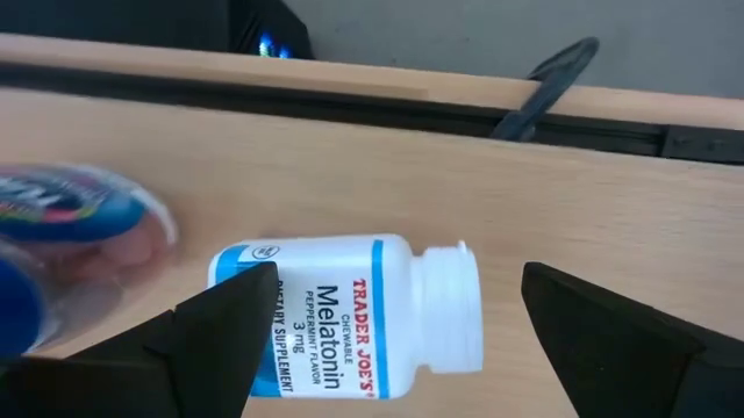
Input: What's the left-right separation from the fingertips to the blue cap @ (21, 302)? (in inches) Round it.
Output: 4 inches left
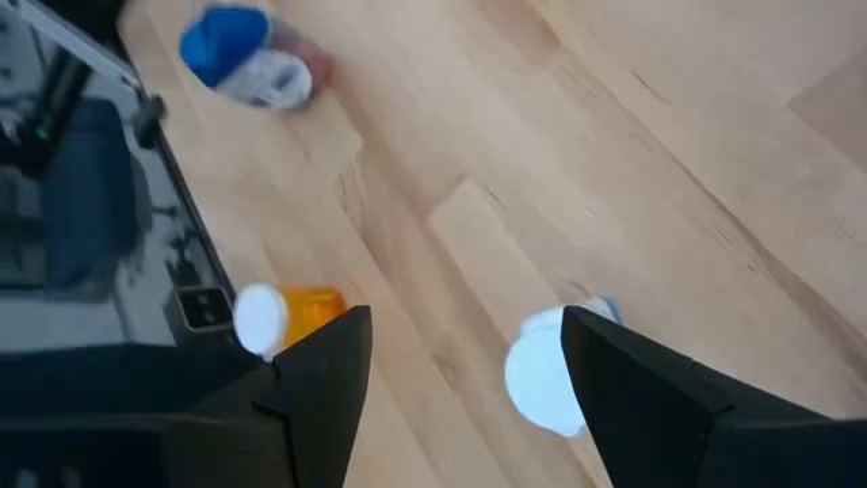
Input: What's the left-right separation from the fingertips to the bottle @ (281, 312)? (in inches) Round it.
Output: 4 inches left
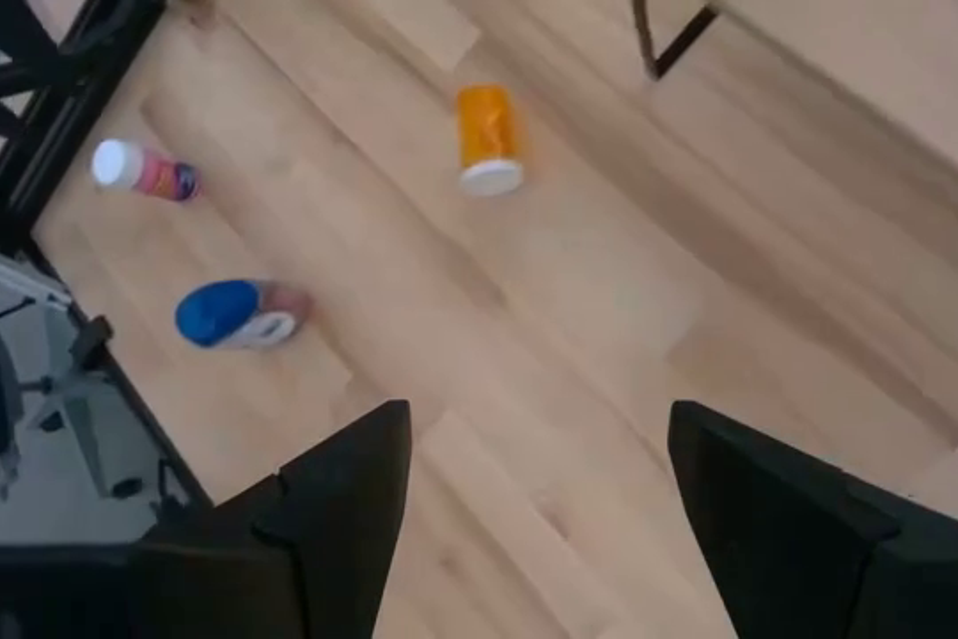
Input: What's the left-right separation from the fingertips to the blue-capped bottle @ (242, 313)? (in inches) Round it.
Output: 8 inches left
